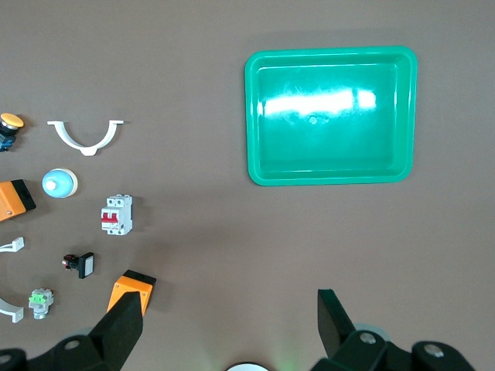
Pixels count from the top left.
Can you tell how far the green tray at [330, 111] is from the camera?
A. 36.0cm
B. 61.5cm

B

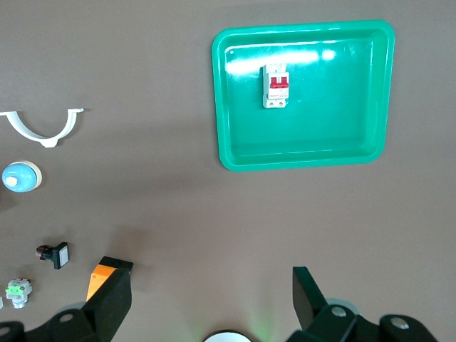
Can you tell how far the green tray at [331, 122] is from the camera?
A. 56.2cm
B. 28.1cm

A

